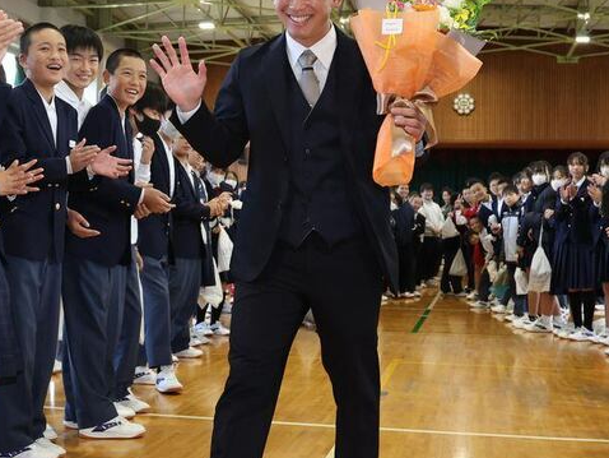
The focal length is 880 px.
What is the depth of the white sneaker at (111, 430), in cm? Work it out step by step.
Opposite edges: (77, 429), (145, 429)
True span parallel to the image plane ≈ 28.7 cm
Span in the image = 145 − 77 = 68 px
Distance = focal length × true span / span in the image = 880 × 28.7 / 68 = 371.4 cm
